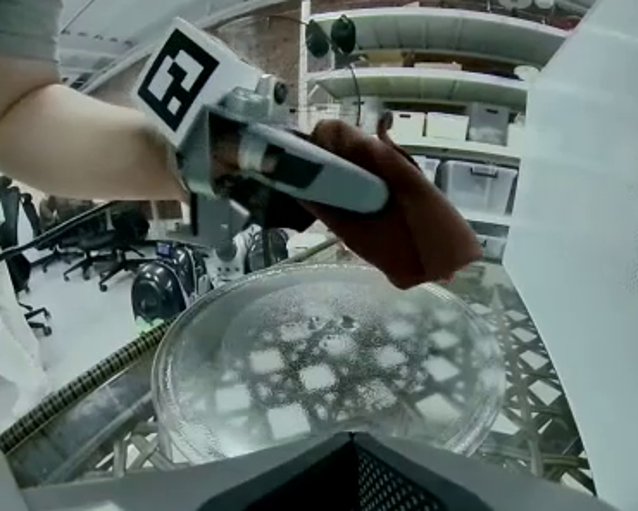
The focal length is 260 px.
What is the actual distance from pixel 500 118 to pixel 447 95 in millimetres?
572

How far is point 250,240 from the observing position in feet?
6.75

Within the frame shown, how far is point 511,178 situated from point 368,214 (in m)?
1.68

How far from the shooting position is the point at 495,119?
1.33 m

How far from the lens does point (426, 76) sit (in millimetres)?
1397

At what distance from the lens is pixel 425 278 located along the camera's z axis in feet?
0.56

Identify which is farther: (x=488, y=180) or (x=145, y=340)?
(x=488, y=180)

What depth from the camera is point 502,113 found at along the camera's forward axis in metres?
1.29

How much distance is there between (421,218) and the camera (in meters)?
0.16

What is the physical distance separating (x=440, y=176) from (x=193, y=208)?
170.7 centimetres

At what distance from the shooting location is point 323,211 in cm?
18.3

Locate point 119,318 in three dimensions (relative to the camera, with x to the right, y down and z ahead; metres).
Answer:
(-1.363, 0.364, 1.543)

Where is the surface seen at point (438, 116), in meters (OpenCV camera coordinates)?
(0.692, -0.874, 1.433)

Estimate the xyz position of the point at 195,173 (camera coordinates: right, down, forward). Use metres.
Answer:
(-0.084, -0.057, 0.174)

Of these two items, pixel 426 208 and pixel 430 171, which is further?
pixel 430 171

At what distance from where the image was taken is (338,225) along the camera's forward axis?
184mm

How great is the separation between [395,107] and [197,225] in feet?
7.48

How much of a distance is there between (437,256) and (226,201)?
0.16 metres

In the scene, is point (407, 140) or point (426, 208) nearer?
point (426, 208)

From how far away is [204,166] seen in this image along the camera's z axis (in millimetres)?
171

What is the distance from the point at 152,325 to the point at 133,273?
4.596 feet
